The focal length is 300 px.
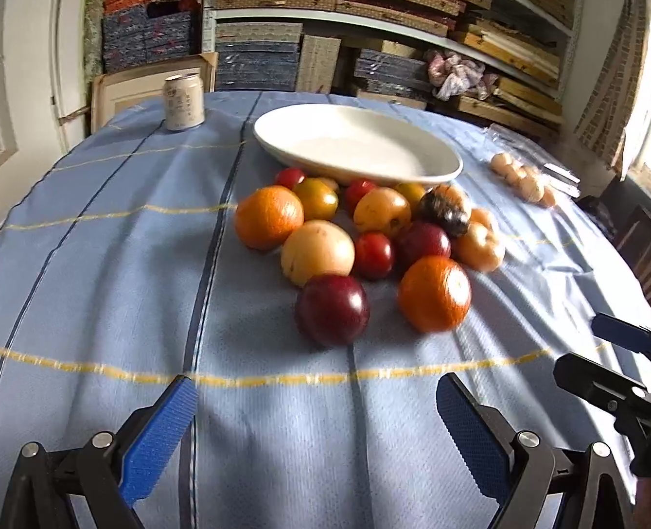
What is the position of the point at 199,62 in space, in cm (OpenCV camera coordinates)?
(-55.1, -92.5, 103.0)

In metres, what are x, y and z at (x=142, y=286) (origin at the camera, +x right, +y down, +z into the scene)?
(-0.123, 0.013, 0.174)

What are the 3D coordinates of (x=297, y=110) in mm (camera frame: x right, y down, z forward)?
(-39, -229, 398)

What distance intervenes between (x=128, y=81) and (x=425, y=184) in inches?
58.42

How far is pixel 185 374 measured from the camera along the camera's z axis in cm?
13.7

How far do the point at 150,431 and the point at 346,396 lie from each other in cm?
10.0

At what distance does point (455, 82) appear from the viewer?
112.8 cm

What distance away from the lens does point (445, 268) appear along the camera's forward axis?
16.5 cm

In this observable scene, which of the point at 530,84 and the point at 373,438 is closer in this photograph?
the point at 373,438

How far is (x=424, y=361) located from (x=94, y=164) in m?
0.463

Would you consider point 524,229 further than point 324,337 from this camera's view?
Yes

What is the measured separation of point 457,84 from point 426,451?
150.8cm

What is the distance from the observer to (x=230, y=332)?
16.1 cm

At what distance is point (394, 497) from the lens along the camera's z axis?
0.341 feet

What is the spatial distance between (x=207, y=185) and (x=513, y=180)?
44.5 centimetres

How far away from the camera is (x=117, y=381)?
124 mm

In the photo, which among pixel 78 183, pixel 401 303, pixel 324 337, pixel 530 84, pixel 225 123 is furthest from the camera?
pixel 530 84

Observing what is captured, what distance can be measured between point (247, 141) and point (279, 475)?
0.377m

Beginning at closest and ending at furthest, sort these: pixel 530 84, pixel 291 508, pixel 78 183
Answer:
pixel 291 508 < pixel 78 183 < pixel 530 84

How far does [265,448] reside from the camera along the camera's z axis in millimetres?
117

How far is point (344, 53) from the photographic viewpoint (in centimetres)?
124.6

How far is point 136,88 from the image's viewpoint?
3.337ft

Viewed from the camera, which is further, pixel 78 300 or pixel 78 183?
pixel 78 183
